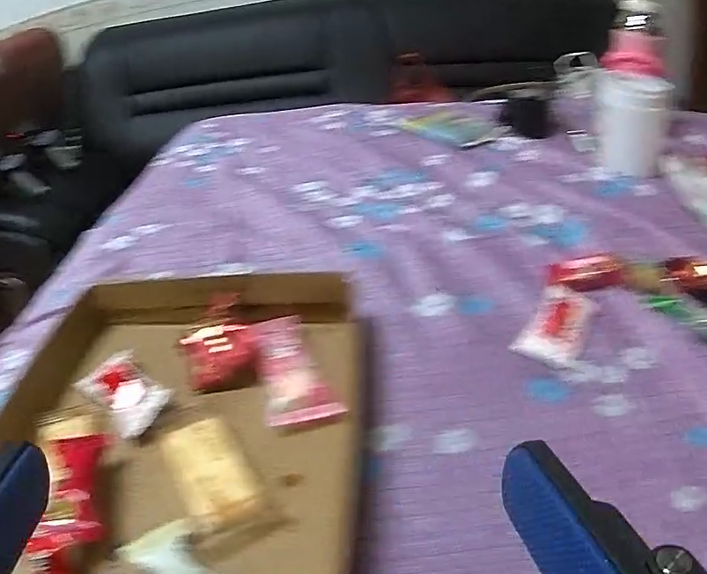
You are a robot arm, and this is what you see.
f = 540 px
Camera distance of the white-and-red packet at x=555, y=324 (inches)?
14.2 inches
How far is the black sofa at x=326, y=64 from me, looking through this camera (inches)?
58.5 inches
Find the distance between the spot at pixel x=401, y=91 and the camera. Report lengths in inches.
53.2 inches
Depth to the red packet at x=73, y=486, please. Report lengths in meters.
0.235 meters
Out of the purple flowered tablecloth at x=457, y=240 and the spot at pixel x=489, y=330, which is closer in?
the spot at pixel x=489, y=330
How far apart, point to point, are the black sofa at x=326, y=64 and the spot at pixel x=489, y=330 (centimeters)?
131.2 centimeters
